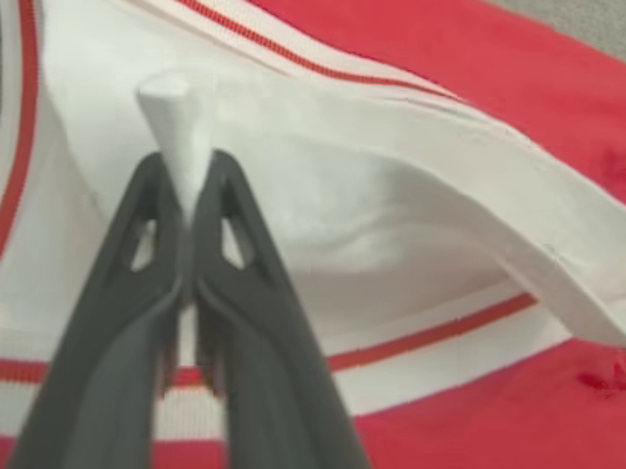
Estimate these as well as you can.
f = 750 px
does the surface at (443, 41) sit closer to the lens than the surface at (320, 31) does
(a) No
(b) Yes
(a) No

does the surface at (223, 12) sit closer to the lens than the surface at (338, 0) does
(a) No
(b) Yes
(b) Yes

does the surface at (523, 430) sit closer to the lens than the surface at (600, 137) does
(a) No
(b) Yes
(b) Yes

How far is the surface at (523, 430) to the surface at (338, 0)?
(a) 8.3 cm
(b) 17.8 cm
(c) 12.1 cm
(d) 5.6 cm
(c) 12.1 cm

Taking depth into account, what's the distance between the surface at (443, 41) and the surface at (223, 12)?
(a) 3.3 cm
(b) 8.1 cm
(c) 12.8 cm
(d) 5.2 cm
(b) 8.1 cm

